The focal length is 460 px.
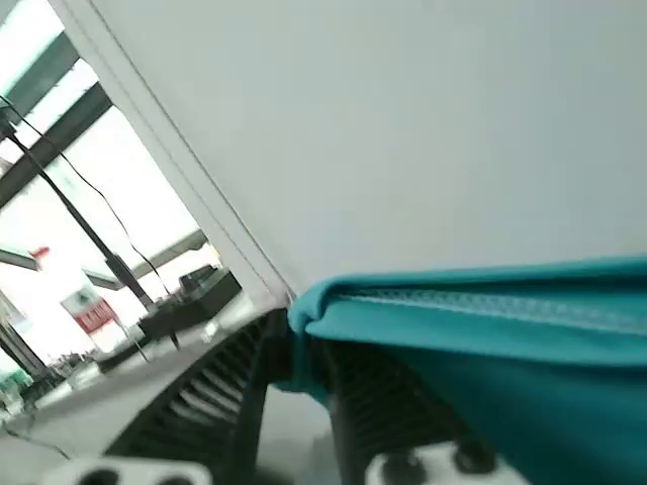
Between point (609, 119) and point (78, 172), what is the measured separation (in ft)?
7.511

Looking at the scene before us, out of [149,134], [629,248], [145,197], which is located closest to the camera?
[629,248]

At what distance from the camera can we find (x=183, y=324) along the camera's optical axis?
27.25 inches

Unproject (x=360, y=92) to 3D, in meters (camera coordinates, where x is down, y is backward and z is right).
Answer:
(-0.166, -0.500, 0.042)

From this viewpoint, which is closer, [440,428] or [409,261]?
[440,428]

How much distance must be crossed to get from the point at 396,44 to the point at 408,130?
88mm

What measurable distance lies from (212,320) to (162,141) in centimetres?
26.4

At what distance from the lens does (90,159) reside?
215.3 centimetres

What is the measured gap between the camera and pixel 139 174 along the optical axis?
213.0cm

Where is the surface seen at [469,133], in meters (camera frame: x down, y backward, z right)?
(-0.116, -0.484, 0.156)

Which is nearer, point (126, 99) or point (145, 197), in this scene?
point (126, 99)

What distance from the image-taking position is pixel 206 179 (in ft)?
1.937

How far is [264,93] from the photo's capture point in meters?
0.531

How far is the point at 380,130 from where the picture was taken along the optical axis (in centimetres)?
50.9

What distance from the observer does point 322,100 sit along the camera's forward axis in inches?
20.26

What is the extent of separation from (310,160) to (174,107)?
7.33 inches

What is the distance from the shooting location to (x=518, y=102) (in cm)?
45.9

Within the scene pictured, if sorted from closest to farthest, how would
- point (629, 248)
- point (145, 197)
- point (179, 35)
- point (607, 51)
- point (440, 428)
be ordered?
1. point (440, 428)
2. point (607, 51)
3. point (629, 248)
4. point (179, 35)
5. point (145, 197)

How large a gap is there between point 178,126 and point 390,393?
552mm

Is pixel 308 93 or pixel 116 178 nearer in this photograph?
pixel 308 93

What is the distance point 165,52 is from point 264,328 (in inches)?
20.57

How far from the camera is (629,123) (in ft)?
1.437

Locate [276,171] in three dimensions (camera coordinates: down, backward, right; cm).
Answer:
(-9.0, -56.4, -5.6)
